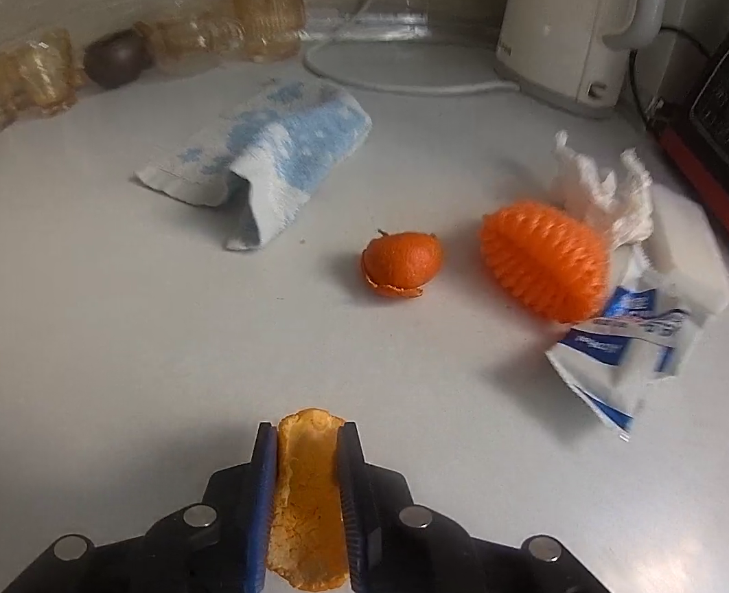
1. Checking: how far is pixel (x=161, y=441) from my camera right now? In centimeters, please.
15.2
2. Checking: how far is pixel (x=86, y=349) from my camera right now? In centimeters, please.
17.5
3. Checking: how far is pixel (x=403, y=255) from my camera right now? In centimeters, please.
19.2
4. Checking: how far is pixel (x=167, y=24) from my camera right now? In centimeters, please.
33.8
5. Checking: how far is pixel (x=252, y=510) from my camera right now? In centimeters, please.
7.7
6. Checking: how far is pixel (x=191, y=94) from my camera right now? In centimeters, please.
34.5
